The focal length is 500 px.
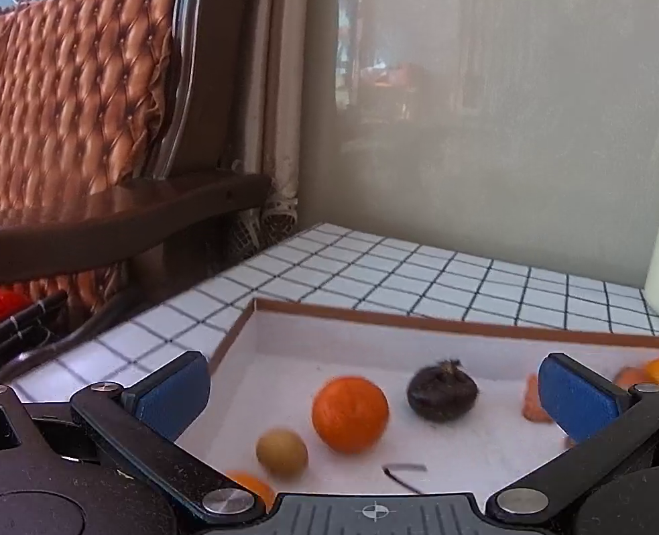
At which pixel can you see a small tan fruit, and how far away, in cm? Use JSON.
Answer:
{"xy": [281, 452], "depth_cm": 24.8}

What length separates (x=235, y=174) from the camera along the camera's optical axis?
0.619 m

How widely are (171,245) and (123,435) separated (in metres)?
0.508

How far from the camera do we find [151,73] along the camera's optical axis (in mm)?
559

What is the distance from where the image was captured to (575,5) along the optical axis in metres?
0.498

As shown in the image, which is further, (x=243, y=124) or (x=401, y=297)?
(x=243, y=124)

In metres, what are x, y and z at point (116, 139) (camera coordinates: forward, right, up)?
(0.574, -0.268, 0.154)

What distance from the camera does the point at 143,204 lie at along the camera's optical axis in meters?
0.476

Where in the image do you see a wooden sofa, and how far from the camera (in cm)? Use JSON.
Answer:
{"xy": [62, 95], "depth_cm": 62.8}

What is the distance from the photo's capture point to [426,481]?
0.826 feet

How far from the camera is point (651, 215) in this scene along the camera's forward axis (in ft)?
1.727

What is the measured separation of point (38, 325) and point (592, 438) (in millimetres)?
630

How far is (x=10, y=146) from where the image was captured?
69.1 cm

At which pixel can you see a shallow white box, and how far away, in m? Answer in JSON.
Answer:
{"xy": [269, 333], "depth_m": 0.354}

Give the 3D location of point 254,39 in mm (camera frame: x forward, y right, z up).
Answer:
(633, -108, 308)

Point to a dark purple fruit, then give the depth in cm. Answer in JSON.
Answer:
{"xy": [442, 390], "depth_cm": 29.6}

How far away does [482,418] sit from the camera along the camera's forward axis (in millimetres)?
304

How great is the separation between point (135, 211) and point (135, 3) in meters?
0.327

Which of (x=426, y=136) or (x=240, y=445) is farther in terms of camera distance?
(x=426, y=136)

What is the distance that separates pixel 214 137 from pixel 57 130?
0.245 metres

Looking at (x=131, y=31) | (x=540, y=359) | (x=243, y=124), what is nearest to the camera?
(x=540, y=359)
